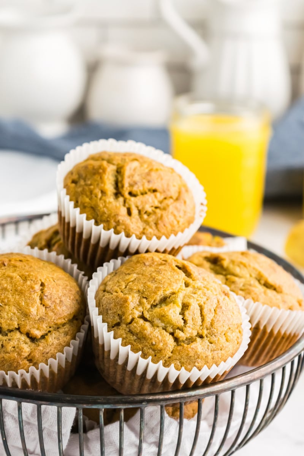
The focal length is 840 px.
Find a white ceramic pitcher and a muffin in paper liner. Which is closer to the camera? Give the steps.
White ceramic pitcher: pixel (130, 89), depth ≈ 82.0 cm
Muffin in paper liner: pixel (141, 368), depth ≈ 37.0 cm
Depths: 37.0 < 82.0
Answer: muffin in paper liner
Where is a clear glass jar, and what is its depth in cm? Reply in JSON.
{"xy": [224, 157], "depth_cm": 60.8}
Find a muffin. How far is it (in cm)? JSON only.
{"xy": [163, 324], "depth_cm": 37.5}
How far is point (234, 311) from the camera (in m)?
0.385
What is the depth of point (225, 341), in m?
0.375
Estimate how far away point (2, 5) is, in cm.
80.4
